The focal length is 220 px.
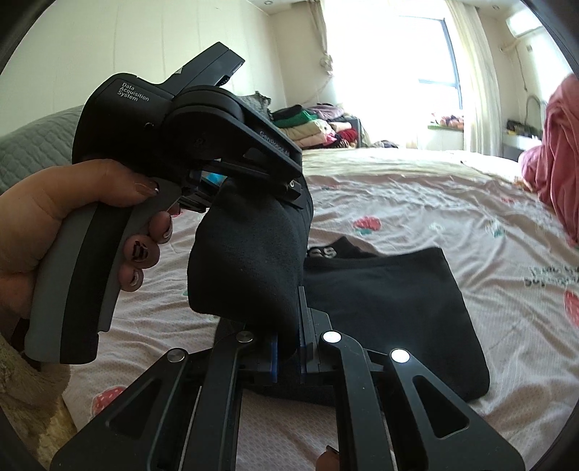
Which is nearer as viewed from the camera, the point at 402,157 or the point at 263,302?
the point at 263,302

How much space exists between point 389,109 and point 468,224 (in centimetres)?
261.1

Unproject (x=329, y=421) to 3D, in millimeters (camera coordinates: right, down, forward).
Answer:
(32, 138, 122)

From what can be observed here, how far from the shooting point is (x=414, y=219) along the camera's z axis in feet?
1.354

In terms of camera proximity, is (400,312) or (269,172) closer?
(269,172)

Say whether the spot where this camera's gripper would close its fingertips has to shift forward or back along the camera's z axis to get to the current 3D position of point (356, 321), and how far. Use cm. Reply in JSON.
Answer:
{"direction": "forward", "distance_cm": 7.3}

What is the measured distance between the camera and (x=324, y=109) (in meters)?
2.129

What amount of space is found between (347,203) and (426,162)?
2.543 feet

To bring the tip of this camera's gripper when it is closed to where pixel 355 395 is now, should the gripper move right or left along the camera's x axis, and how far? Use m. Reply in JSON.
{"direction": "right", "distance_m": 0.017}

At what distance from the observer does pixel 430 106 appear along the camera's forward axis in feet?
6.839

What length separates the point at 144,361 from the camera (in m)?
0.181

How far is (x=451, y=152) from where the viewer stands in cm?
123.7

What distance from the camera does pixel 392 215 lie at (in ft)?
1.452

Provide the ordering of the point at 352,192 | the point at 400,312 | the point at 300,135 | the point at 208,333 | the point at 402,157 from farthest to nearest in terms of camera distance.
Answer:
the point at 300,135
the point at 402,157
the point at 352,192
the point at 208,333
the point at 400,312

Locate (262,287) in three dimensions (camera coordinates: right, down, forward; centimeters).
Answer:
(-0.9, 1.9, 8.3)

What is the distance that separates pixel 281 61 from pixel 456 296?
129.99 inches

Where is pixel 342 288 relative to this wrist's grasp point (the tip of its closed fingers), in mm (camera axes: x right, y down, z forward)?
(64, 24, 123)

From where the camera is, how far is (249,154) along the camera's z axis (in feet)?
0.316

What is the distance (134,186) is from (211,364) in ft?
0.262

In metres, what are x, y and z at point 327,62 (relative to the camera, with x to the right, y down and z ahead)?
(0.496, -2.161, 2.082)

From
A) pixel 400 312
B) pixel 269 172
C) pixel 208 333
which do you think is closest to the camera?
pixel 269 172

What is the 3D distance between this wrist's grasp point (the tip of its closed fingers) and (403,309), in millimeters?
151

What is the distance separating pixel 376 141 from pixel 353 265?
8.762 feet

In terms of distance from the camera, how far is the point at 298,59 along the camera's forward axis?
7.369 feet

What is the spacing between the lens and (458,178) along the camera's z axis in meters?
0.556

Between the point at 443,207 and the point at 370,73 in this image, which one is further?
the point at 370,73

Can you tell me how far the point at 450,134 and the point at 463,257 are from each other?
275.1 cm
